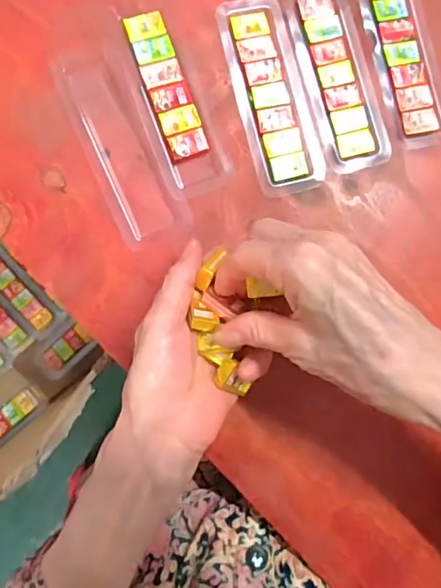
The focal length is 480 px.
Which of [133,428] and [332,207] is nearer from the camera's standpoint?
[133,428]

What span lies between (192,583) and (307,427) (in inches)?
4.87

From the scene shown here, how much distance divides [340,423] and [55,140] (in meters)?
0.26

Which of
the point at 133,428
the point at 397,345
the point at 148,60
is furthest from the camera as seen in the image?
the point at 148,60

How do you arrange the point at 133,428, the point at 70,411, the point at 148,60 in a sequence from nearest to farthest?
the point at 133,428 < the point at 148,60 < the point at 70,411

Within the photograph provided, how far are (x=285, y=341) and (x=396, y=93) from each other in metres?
0.21

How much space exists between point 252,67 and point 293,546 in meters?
0.32

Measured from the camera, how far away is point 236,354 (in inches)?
11.14

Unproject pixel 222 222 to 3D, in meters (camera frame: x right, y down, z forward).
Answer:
(0.002, -0.049, 0.322)

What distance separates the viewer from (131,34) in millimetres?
304

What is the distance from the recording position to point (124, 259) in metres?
0.31

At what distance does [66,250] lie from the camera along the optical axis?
31.3cm

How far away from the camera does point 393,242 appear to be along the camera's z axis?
33.6 centimetres

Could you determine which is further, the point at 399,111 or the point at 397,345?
the point at 399,111

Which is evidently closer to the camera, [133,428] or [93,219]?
[133,428]

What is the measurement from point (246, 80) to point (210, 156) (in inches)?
2.30

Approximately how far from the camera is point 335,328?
212 millimetres

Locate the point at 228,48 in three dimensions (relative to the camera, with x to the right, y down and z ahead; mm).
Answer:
(6, -170, 313)

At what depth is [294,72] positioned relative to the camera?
12.40 inches

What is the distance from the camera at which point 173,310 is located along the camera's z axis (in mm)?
268

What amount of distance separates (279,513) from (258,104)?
10.78 inches

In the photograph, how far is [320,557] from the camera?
13.21 inches

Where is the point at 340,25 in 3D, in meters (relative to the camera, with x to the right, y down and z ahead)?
(0.085, -0.191, 0.315)
